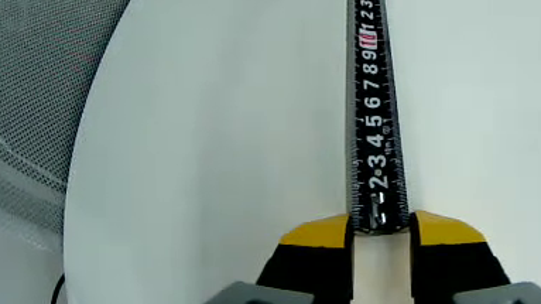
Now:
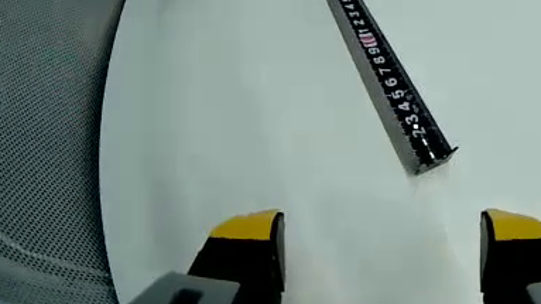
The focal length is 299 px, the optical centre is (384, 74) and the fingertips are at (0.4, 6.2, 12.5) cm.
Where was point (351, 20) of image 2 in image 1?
[358, 9]
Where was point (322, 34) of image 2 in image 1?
[332, 14]
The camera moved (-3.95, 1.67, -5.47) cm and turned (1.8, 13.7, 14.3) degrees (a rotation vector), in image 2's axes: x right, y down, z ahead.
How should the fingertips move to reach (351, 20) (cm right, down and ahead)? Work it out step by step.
Same point in image 1: (358, 9)
Lens distortion: small
With the camera's turn undone = (358, 9) rotated by (-1.8, -13.7, -14.3) degrees = (269, 33)
Parallax in x = 269 − 351 = -82 px
Pixels from centre = 269 − 384 = -115 px
Depth = (focal length × move right − pixels from centre × move ahead) / parallax = (299 × (-3.95) − (-115) × (-5.47)) / (-82) = (-1181.05 − 629.05) / (-82) = -1810.1 / (-82) = 22.1 cm
Right of the camera = (x − centre x) × depth / focal length = (351 − 384) × 22.1 / 299 = -2.4 cm
Down from the camera = (y − centre y) × depth / focal length = (20 − 74) × 22.1 / 299 = -4.0 cm
Offset = (right, down, depth) − fingertips = (-2.4, -4.0, 22.1) − (0.4, 6.2, 12.5) = (-2.8, -10.2, 9.6) cm
Between the fingers? no
